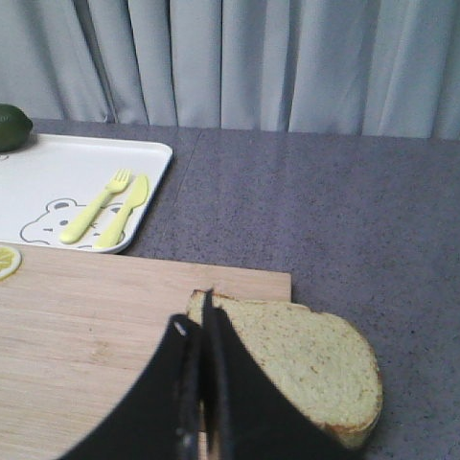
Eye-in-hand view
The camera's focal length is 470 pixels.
**Is it a move to the right to line the TCP up with the thick bread?
1. Yes
2. No**
1. Yes

**For the fingers to point straight at the wooden cutting board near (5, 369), how much horizontal and vertical travel is needed?
1. right by 14.2 centimeters / down by 15.8 centimeters
2. left by 14.2 centimeters / up by 15.8 centimeters
3. right by 14.2 centimeters / up by 15.8 centimeters
4. left by 14.2 centimeters / down by 15.8 centimeters**
4. left by 14.2 centimeters / down by 15.8 centimeters

**Forward distance along the gripper's axis, fingertips to the thick bread?
1. 33.8 centimeters
2. 18.8 centimeters**
2. 18.8 centimeters

